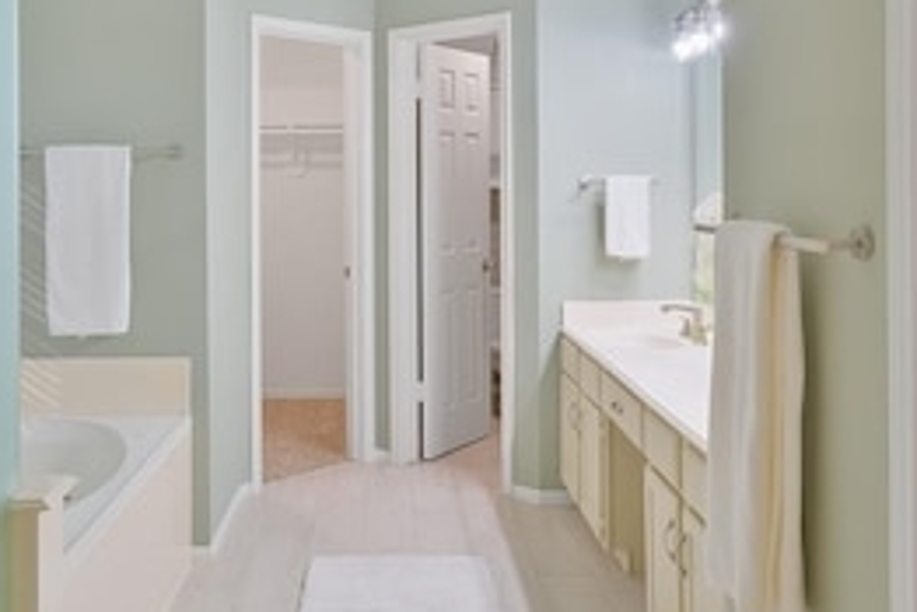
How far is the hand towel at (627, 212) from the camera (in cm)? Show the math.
Edge pixels: (627, 174), (626, 261)
Actual size ≈ 35.4 cm
Apparent size = √((627 - 626)² + (261 - 174)²) = 87 px
Focal length ≈ 970 px
Distance = focal length × actual size / apparent size = 970 × 35.4 / 87 = 394.7 cm
